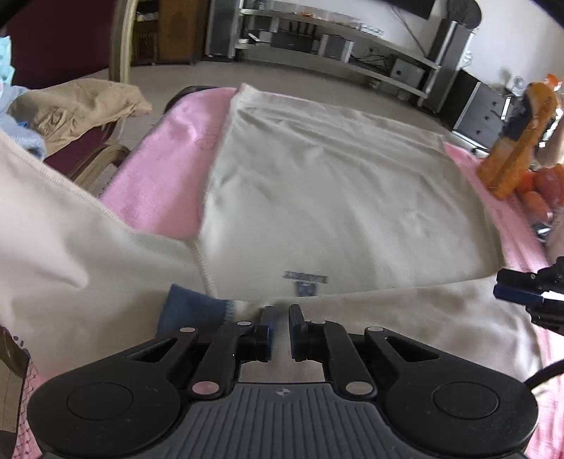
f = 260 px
Q: closer to camera: point (440, 357) or point (191, 272)?
A: point (440, 357)
Q: Please report the distance between the lens and point (455, 126). Give it in centimeters.
A: 172.2
Q: Depth check: which is nearer the camera, point (289, 176) or point (262, 115)?
A: point (289, 176)
